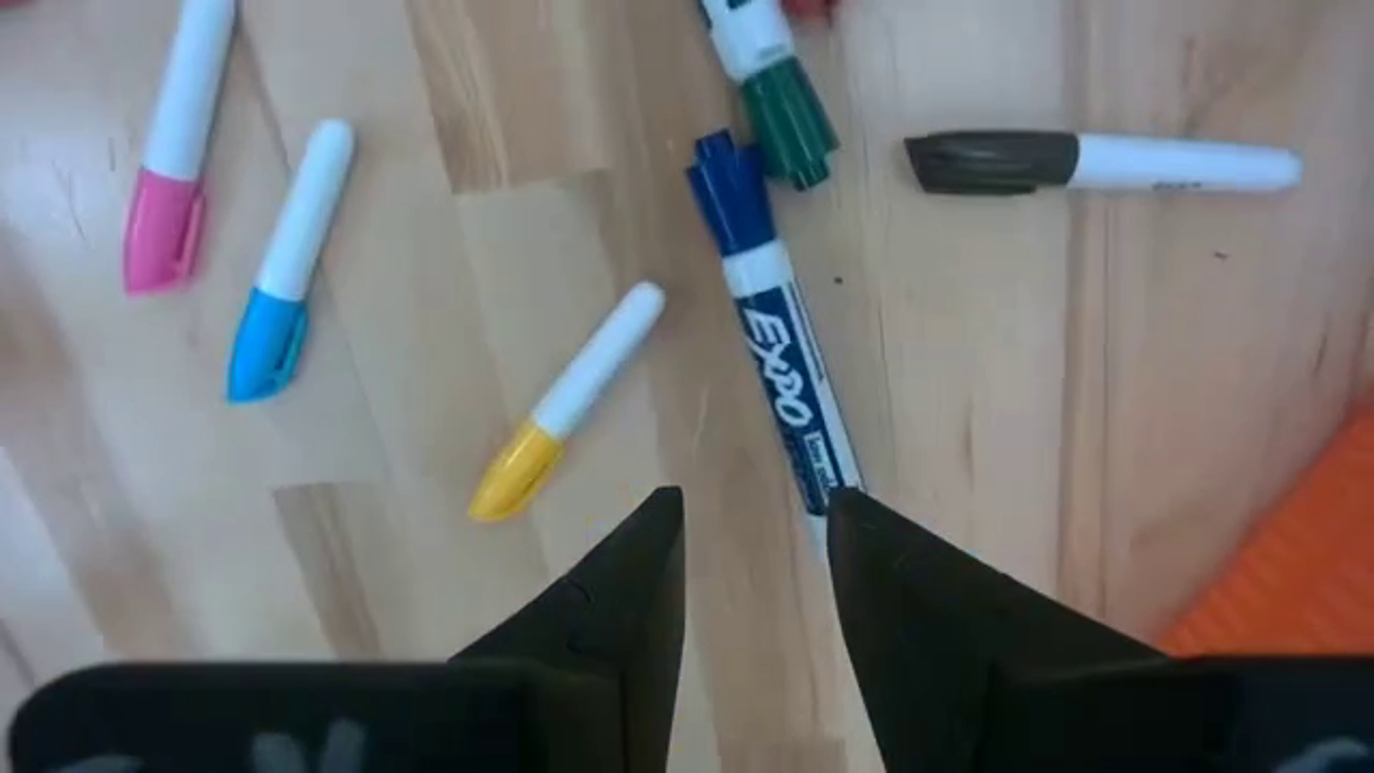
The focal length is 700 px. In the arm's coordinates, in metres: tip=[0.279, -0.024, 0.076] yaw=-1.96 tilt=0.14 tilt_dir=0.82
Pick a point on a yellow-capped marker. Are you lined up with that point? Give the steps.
Yellow-capped marker: at (563, 409)
Where the gripper would land: (768, 378)
Gap right in the picture ≈ -0.057 m
Gap up in the picture ≈ -0.014 m
Picture right, in the arm's axes = (cos(yaw), sin(yaw)) = (cos(-1.96), sin(-1.96)) = (-0.379, -0.925)
Picture up, in the arm's axes = (-sin(yaw), cos(yaw)) = (0.925, -0.379)
Move = gap right × picture right + gap up × picture up = -0.057 × (-0.379, -0.925) + (-0.014) × (0.925, -0.379) = (0.009, 0.058) m
Goal = tip + move = (0.279, -0.024) + (0.009, 0.058) = (0.288, 0.034) m
Distance to move = √(0.009² + 0.058²) = 0.059 m
Lined up (within 0.02 m)? 0.059 ≥ 0.02, so no
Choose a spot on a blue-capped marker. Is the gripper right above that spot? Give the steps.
Blue-capped marker: at (767, 353)
Where the gripper would land: (768, 378)
Gap right in the picture ≈ 0.000 m
Gap up in the picture ≈ 0.006 m
Picture right, in the arm's axes = (cos(yaw), sin(yaw)) = (cos(-1.96), sin(-1.96)) = (-0.379, -0.925)
Picture up, in the arm's axes = (-sin(yaw), cos(yaw)) = (0.925, -0.379)
Move = gap right × picture right + gap up × picture up = 0.000 × (-0.379, -0.925) + 0.006 × (0.925, -0.379) = (0.006, -0.002) m
Goal = tip + move = (0.279, -0.024) + (0.006, -0.002) = (0.285, -0.026) m
Distance to move = √(0.006² + (-0.002)²) = 0.006 m
Lined up (within 0.02 m)? 0.006 < 0.02, so yes
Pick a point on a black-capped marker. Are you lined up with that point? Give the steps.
Black-capped marker: at (1095, 159)
Where the gripper would land: (768, 378)
Gap right in the picture ≈ 0.073 m
Gap up in the picture ≈ 0.052 m
Picture right, in the arm's axes = (cos(yaw), sin(yaw)) = (cos(-1.96), sin(-1.96)) = (-0.379, -0.925)
Picture up, in the arm's axes = (-sin(yaw), cos(yaw)) = (0.925, -0.379)
Move = gap right × picture right + gap up × picture up = 0.073 × (-0.379, -0.925) + 0.052 × (0.925, -0.379) = (0.020, -0.087) m
Goal = tip + move = (0.279, -0.024) + (0.020, -0.087) = (0.299, -0.111) m
Distance to move = √(0.020² + (-0.087)²) = 0.089 m
Lined up (within 0.02 m)? 0.089 ≥ 0.02, so no
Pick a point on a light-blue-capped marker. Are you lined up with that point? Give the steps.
Light-blue-capped marker: at (288, 271)
Where the gripper would land: (768, 378)
Gap right in the picture ≈ -0.131 m
Gap up in the picture ≈ 0.024 m
Picture right, in the arm's axes = (cos(yaw), sin(yaw)) = (cos(-1.96), sin(-1.96)) = (-0.379, -0.925)
Picture up, in the arm's axes = (-sin(yaw), cos(yaw)) = (0.925, -0.379)
Move = gap right × picture right + gap up × picture up = -0.131 × (-0.379, -0.925) + 0.024 × (0.925, -0.379) = (0.072, 0.112) m
Goal = tip + move = (0.279, -0.024) + (0.072, 0.112) = (0.351, 0.088) m
Distance to move = √(0.072² + 0.112²) = 0.133 m
Lined up (within 0.02 m)? 0.133 ≥ 0.02, so no
